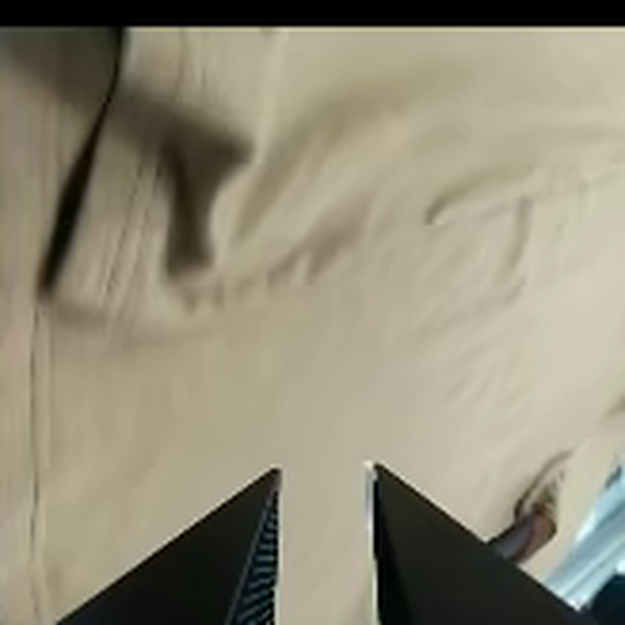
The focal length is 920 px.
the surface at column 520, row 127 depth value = 45.7 centimeters.
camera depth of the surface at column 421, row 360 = 46.6 centimeters.
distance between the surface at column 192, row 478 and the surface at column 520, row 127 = 23.8 centimeters.
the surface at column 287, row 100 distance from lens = 32.3 centimeters.
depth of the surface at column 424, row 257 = 43.2 centimeters.
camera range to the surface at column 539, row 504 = 65.7 centimeters.
